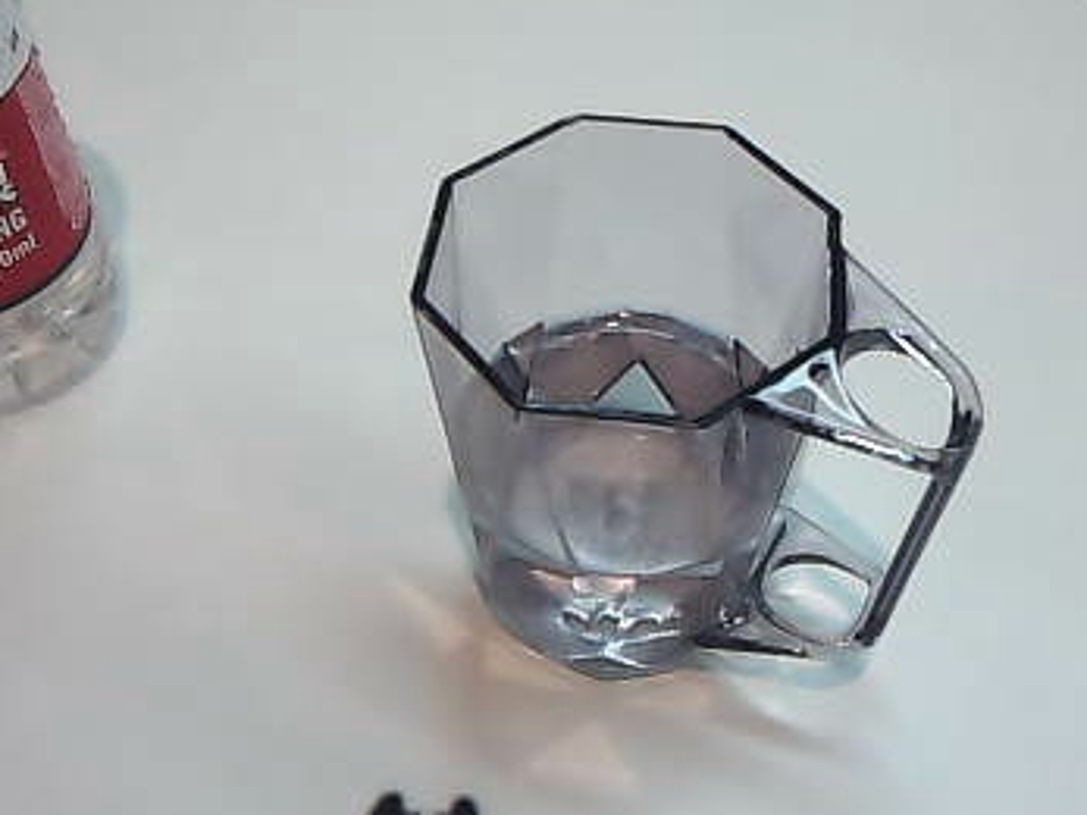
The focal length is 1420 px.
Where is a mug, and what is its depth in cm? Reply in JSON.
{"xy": [643, 308], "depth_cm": 31.1}
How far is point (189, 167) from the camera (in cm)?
42.4
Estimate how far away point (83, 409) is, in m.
0.362
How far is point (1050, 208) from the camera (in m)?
0.413
